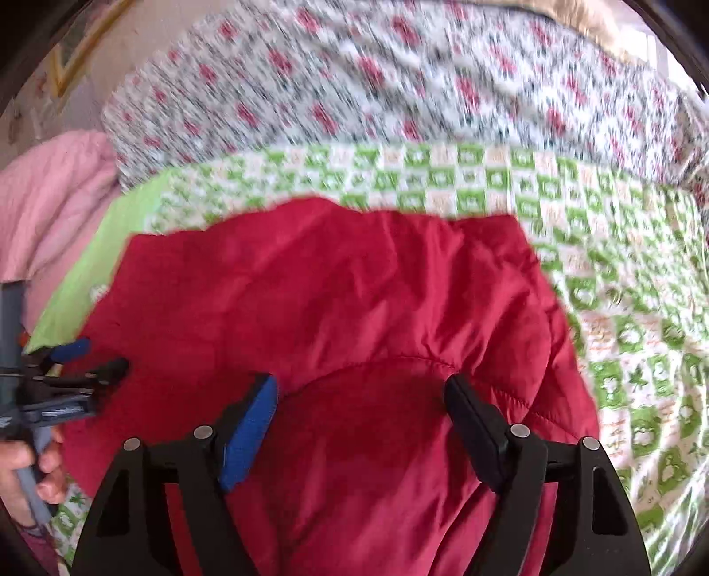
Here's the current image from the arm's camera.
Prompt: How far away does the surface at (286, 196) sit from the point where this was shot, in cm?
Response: 37.8cm.

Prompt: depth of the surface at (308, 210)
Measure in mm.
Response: 195mm.

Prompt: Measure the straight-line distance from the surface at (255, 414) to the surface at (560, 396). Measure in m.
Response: 0.133m.

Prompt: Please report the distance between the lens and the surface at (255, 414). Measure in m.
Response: 0.086m.

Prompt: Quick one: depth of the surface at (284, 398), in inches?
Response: 4.5in.

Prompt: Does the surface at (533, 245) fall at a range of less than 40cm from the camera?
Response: Yep.

